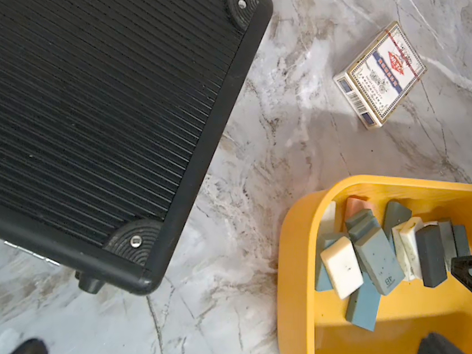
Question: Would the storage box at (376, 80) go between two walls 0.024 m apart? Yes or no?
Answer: No

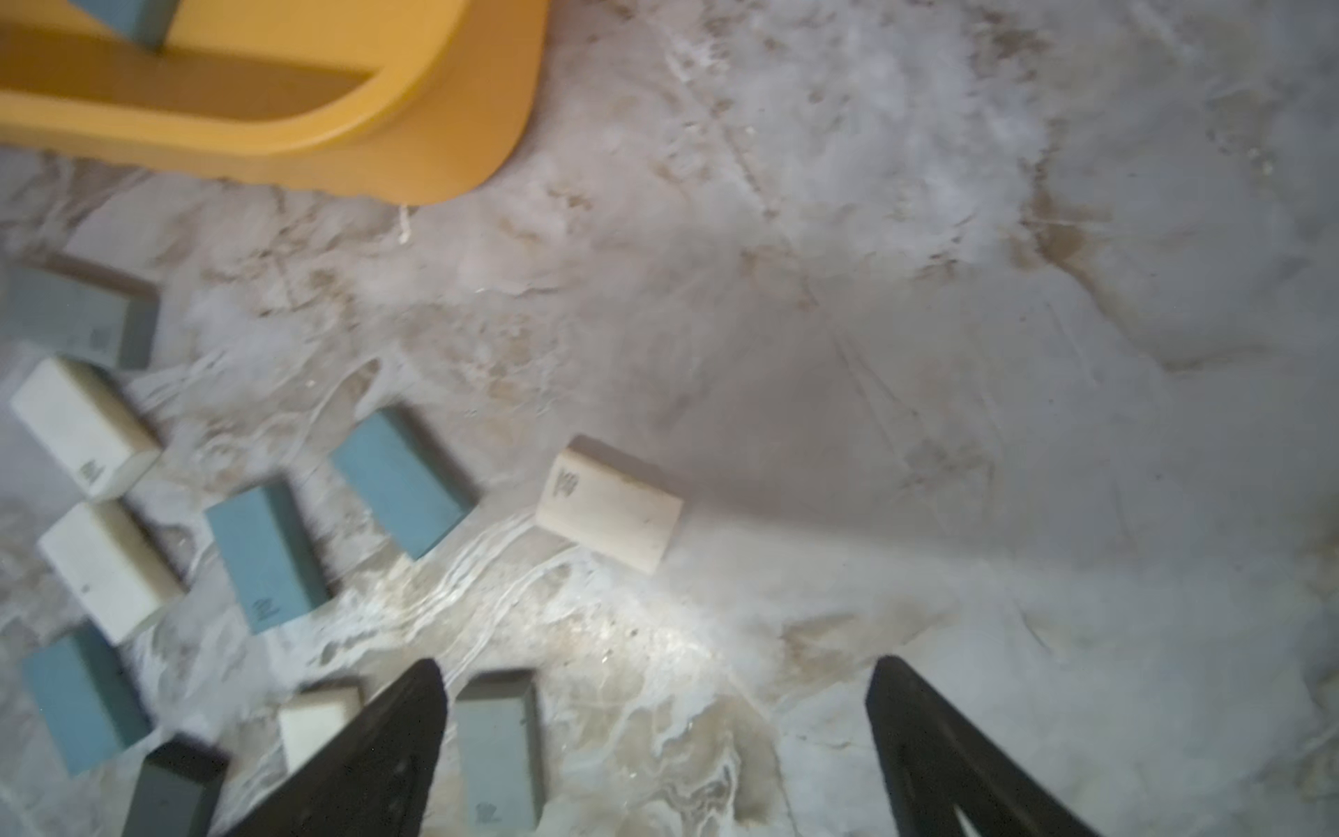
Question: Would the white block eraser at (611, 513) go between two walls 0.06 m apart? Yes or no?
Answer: Yes

